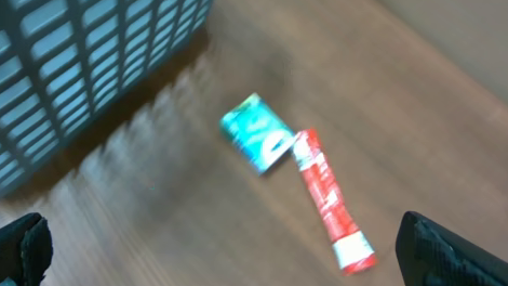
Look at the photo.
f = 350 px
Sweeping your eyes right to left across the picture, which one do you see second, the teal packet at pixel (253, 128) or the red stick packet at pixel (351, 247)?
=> The teal packet
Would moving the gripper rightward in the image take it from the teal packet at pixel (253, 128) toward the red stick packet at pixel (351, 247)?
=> Yes
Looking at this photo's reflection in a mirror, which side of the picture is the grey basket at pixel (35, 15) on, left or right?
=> Right
